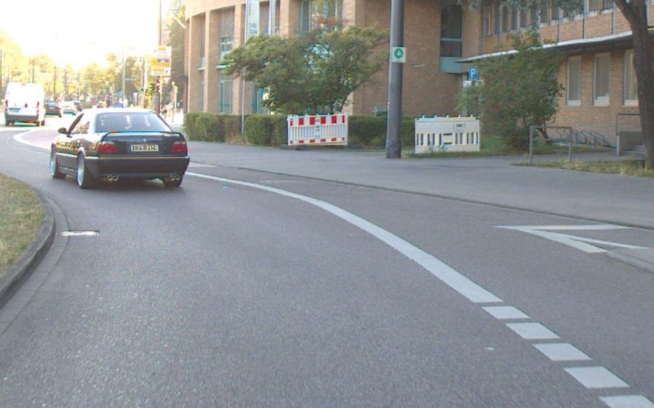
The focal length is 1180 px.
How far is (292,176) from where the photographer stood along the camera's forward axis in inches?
991

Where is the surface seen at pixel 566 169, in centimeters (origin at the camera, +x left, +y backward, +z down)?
(-556, -2720, -76)

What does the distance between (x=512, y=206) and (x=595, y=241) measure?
17.6ft

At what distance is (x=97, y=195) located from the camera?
2000 centimetres

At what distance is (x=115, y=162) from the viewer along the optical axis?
67.6 feet

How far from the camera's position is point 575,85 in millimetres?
45254

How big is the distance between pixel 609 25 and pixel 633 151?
334 inches

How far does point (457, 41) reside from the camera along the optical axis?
64487 mm

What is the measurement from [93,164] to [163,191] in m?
1.75

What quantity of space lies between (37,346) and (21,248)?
440 cm

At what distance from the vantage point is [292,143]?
39.9m

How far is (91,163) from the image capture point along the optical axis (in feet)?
70.9

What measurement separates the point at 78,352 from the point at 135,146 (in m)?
13.5

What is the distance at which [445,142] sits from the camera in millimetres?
34518

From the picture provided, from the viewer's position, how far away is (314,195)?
19883mm

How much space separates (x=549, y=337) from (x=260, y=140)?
3477 cm

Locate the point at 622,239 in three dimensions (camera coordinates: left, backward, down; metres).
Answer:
(-3.39, -13.44, 0.40)

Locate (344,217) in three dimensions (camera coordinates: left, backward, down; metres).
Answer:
(-0.25, -16.03, 0.17)
